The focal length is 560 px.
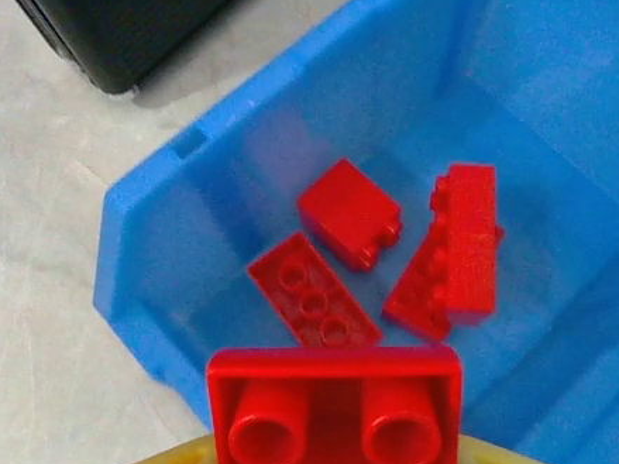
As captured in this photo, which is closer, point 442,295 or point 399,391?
point 399,391

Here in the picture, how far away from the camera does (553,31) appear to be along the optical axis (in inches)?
9.51

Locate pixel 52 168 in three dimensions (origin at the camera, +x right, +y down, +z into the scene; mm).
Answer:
(-141, -35, 311)

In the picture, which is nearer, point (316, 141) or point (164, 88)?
point (316, 141)

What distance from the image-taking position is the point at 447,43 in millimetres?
260

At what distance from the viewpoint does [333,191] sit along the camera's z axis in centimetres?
25.9

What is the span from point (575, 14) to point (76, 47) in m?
0.221

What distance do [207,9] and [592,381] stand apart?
263 mm

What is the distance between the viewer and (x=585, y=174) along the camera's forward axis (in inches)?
11.02

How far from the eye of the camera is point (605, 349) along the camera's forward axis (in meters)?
0.158

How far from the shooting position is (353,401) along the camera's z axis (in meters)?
0.076

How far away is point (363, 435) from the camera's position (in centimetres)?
6.8

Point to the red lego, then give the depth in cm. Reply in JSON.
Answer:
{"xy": [333, 412], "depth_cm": 7.8}

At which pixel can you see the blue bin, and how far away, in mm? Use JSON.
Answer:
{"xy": [140, 257], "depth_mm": 203}

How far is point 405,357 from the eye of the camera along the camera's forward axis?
0.071 m

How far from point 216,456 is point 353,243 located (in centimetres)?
17.6

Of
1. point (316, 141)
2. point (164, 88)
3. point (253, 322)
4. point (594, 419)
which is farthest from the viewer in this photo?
point (164, 88)

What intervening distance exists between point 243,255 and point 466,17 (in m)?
0.152

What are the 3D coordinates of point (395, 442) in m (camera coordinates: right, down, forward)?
(0.011, 0.028, 0.072)
